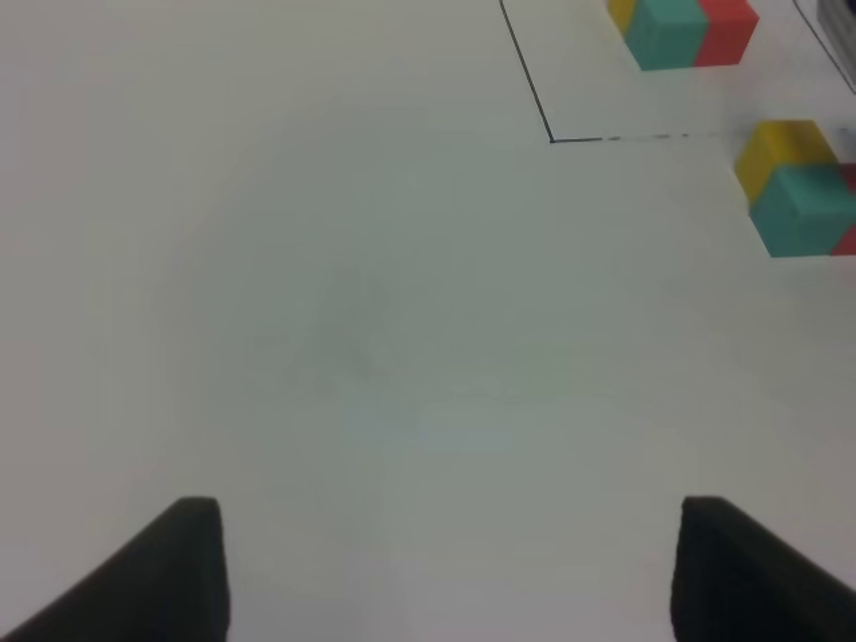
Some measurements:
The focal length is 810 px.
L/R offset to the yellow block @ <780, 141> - Right 206 mm.
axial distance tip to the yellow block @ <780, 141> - 391 mm.
